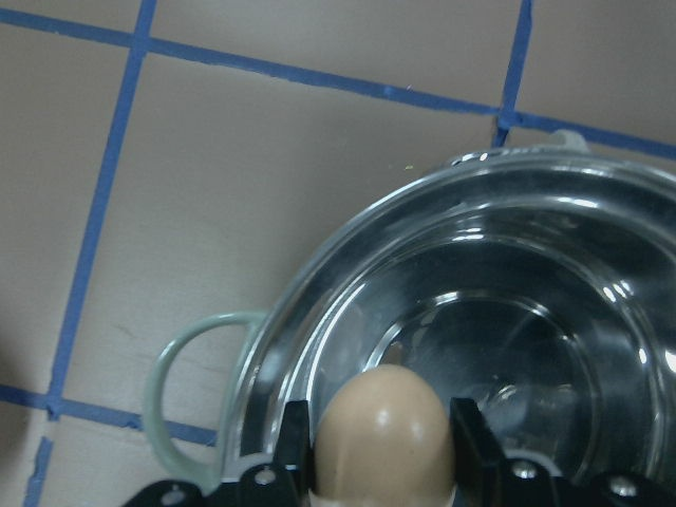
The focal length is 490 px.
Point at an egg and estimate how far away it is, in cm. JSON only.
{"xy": [383, 443], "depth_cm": 13.8}
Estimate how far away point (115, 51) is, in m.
0.315
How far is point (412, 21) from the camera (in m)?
0.317
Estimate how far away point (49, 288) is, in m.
0.308
